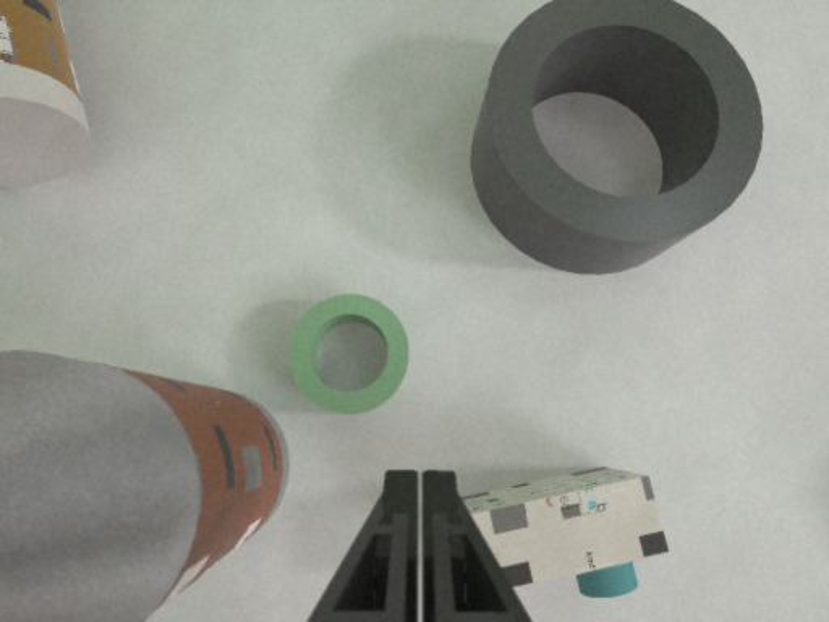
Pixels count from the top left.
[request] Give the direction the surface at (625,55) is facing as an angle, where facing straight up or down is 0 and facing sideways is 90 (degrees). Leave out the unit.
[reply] 90
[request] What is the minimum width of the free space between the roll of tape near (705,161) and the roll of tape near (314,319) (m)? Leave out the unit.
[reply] 0.065
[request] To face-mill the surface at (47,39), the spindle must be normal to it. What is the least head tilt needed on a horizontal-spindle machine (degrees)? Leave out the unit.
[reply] 16
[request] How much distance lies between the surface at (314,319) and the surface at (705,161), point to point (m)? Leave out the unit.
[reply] 0.170
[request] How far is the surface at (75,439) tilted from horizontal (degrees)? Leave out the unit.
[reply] 62
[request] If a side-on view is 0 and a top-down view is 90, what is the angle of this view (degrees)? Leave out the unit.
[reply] 78
